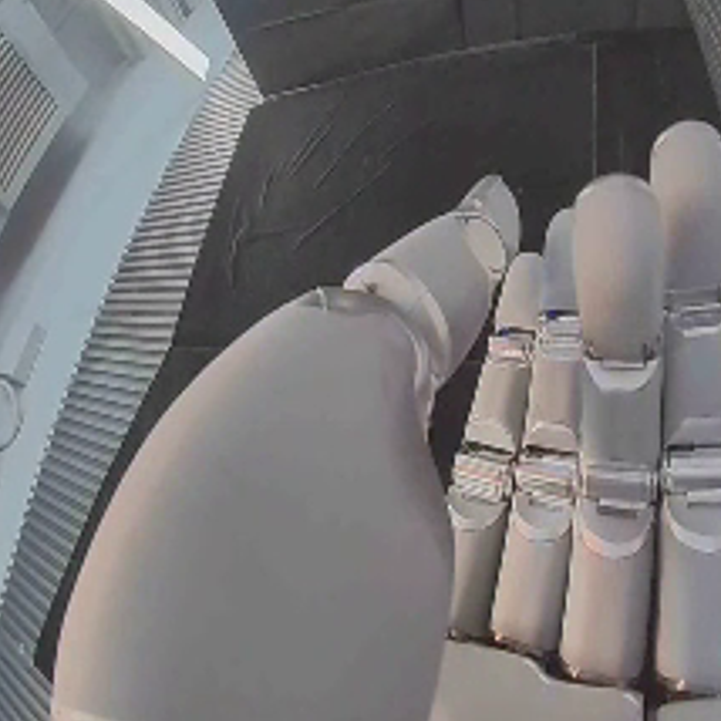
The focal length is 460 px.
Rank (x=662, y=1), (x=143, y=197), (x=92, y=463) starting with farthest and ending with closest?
(x=143, y=197) > (x=92, y=463) > (x=662, y=1)

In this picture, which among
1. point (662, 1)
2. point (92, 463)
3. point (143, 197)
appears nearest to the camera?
point (662, 1)

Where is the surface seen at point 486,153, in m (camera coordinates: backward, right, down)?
(-0.922, 0.269, -0.362)

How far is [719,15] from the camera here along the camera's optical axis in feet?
0.942

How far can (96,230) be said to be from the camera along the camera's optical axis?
1553 mm

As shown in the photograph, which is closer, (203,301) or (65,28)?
(203,301)

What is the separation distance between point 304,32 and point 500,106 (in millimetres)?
616

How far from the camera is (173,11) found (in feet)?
7.776

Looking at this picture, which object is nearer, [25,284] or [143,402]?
[143,402]

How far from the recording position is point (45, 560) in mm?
1018

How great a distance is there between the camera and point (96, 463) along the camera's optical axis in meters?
1.072

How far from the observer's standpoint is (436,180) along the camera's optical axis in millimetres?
952

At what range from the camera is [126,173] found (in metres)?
1.638

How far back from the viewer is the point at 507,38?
1.047 metres

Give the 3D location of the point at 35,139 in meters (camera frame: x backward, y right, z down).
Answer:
(-1.609, -1.407, -0.756)

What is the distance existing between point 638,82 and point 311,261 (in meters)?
0.814

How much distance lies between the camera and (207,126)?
59.14 inches

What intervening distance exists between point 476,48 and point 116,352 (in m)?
1.199

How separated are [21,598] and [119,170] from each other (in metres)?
1.320

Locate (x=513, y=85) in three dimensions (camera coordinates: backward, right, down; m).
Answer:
(-0.971, 0.357, -0.529)

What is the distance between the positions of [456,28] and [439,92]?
0.562 ft

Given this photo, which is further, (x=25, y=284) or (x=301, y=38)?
(x=25, y=284)

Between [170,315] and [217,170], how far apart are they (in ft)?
1.392
